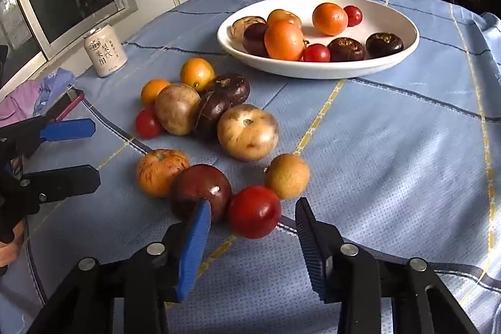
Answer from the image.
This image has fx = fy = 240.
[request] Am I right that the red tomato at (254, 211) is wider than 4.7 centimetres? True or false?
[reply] False
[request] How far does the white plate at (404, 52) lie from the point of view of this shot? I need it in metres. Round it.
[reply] 0.18 metres
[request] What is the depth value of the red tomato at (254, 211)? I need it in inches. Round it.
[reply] 5 inches
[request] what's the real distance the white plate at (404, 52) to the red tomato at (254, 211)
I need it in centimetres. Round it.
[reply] 19 centimetres
